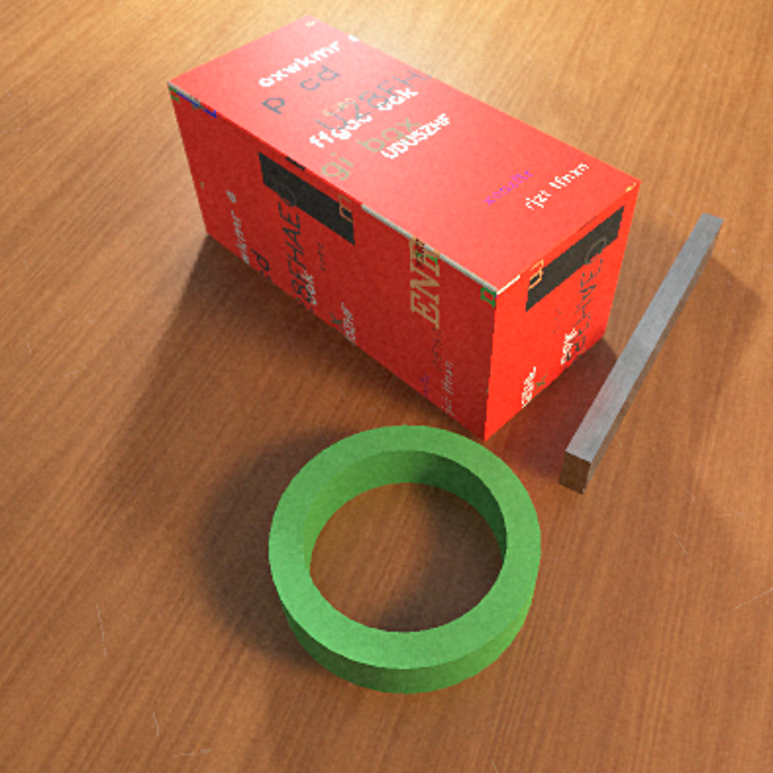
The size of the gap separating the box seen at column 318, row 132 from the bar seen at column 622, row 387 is 0.6 inches.
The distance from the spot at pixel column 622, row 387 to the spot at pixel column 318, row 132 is 6.7 inches.
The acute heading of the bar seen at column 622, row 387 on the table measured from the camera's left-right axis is 58°.
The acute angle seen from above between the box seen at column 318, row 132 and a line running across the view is 46°.
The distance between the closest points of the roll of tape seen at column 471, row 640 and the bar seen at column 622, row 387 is 0.9 inches.
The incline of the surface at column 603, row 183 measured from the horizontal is 0°.
